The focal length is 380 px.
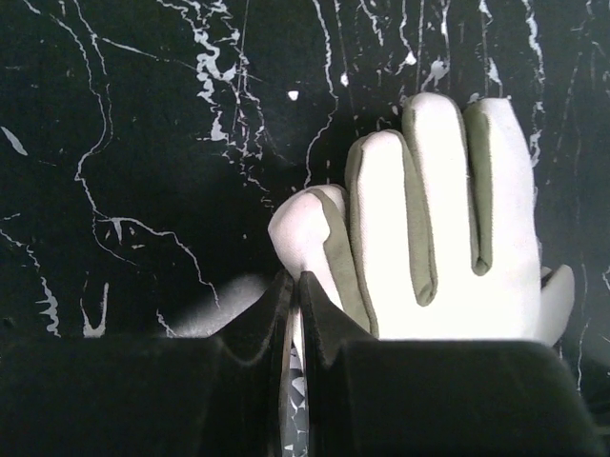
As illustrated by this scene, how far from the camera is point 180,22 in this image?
13.6 centimetres

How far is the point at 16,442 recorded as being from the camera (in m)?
0.03

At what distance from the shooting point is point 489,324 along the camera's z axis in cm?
19.8

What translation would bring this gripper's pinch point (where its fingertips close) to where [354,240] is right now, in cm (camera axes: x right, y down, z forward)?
(2.3, -1.5, 0.0)

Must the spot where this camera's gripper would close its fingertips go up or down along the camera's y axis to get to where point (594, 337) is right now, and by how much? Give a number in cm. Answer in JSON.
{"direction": "down", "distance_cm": 6.6}

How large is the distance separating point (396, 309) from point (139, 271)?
11.0 centimetres

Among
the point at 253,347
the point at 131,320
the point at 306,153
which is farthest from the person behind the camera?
the point at 306,153

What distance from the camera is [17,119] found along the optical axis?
12.0 centimetres

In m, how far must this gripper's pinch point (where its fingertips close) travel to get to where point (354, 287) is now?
0.02

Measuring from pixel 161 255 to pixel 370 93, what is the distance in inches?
4.65

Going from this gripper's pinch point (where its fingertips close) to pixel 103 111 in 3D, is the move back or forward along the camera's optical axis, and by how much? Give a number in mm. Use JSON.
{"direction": "back", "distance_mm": 19}

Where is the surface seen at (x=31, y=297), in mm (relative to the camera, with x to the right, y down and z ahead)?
(-93, 23, 129)

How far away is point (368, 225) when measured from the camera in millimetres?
147

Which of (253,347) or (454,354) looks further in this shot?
(253,347)

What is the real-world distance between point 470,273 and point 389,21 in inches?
4.99

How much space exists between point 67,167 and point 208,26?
0.240 feet

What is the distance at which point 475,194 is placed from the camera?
171mm

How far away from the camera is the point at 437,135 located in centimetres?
15.2

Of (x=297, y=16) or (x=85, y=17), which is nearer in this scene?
(x=85, y=17)

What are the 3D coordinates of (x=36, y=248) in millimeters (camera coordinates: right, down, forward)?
(-90, 6, 128)

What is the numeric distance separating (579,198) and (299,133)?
0.22m

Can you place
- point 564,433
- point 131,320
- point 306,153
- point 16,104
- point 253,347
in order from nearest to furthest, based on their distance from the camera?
point 564,433
point 253,347
point 16,104
point 131,320
point 306,153

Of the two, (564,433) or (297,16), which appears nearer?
(564,433)

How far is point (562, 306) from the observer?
231 mm

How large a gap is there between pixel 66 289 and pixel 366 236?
0.372 ft

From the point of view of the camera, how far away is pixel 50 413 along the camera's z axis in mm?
30

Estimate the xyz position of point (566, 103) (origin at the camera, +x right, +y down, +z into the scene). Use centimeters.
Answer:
(17.3, -8.3, 23.7)
